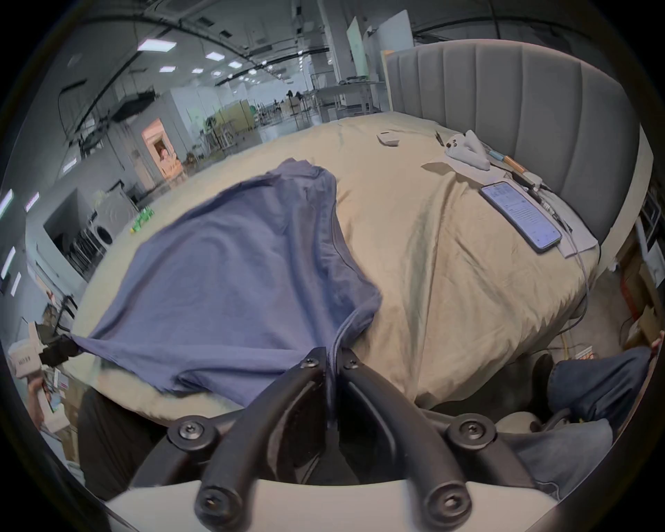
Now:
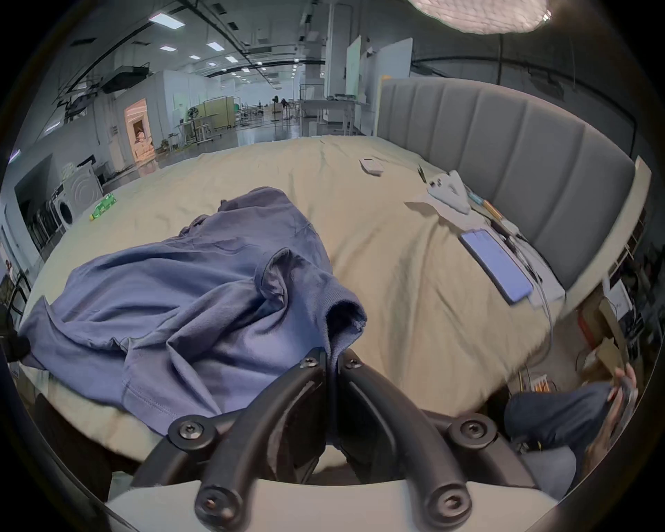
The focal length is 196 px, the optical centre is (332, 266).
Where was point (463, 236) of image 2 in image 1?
[483, 190]
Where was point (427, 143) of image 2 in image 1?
[441, 109]
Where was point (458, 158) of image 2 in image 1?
[472, 118]
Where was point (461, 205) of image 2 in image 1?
[480, 162]
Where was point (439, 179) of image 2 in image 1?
[454, 140]
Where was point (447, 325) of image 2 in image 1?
[469, 271]
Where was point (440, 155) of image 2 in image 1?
[455, 118]
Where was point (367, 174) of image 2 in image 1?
[384, 146]
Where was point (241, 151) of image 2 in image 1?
[264, 147]
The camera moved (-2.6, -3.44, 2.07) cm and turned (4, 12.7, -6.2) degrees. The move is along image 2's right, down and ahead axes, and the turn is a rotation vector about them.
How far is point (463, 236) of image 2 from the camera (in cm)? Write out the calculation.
Match in image 1: (483, 190)
Lens distortion: too large to triangulate
Depth by eye ≈ 31.0 cm
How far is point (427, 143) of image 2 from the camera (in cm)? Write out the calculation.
Match in image 1: (441, 109)
Lens distortion: too large to triangulate
Depth by eye ≈ 59.0 cm
